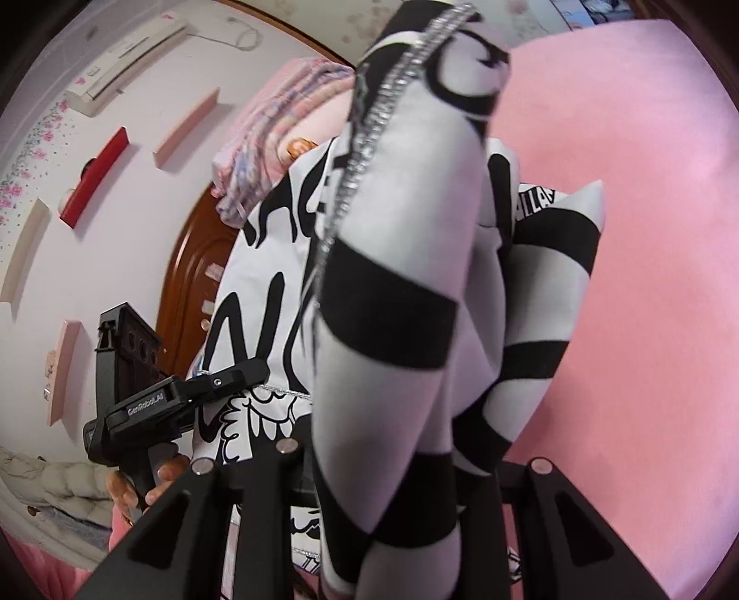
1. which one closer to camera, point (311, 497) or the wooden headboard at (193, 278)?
point (311, 497)
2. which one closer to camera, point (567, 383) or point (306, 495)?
point (306, 495)
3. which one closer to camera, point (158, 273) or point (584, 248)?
point (584, 248)
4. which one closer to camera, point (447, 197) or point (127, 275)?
point (447, 197)
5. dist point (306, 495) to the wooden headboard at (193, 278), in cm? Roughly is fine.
~119 centimeters
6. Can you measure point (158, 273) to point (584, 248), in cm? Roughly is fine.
~134 centimeters
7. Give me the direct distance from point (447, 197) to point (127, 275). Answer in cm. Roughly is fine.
~136 centimeters
